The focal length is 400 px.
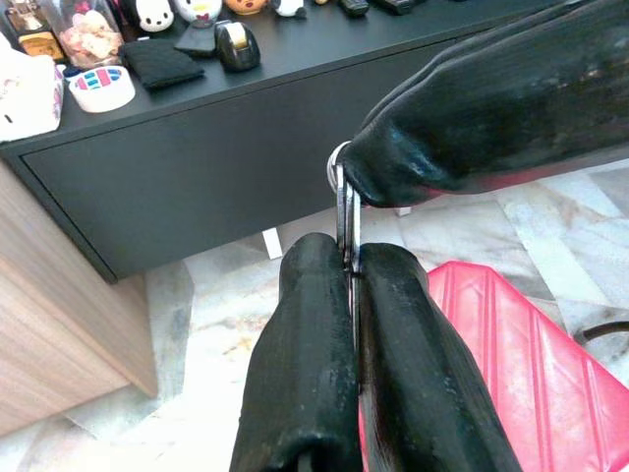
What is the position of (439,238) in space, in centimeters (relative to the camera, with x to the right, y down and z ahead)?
(34.0, 1.3, 112.3)

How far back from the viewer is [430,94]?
0.237 feet

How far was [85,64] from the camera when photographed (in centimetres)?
72.5

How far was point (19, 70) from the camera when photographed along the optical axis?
58.4 cm

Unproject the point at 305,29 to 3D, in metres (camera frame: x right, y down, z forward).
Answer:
(-0.028, -0.406, 0.789)

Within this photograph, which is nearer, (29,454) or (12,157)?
(12,157)

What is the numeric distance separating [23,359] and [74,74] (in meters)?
0.504

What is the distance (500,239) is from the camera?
3.619 feet

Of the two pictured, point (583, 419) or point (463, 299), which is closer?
point (583, 419)

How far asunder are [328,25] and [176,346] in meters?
0.805

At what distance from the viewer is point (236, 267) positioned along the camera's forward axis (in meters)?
1.119

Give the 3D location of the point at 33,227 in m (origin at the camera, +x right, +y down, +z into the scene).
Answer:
(-0.449, -0.009, 0.622)

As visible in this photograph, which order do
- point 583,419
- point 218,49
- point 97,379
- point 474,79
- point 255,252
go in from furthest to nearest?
point 255,252
point 97,379
point 218,49
point 583,419
point 474,79

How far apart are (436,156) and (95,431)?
102.6cm

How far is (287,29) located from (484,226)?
2.450 ft

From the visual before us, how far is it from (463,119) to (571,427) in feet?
1.417

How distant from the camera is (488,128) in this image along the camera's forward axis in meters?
0.068

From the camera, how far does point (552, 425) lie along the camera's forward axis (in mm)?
382

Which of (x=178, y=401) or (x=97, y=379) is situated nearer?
(x=97, y=379)

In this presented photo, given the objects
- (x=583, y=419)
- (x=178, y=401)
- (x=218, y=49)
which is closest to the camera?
(x=583, y=419)

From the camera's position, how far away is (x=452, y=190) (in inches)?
3.23

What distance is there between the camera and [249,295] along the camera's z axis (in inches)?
41.41

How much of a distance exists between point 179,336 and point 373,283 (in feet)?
3.303
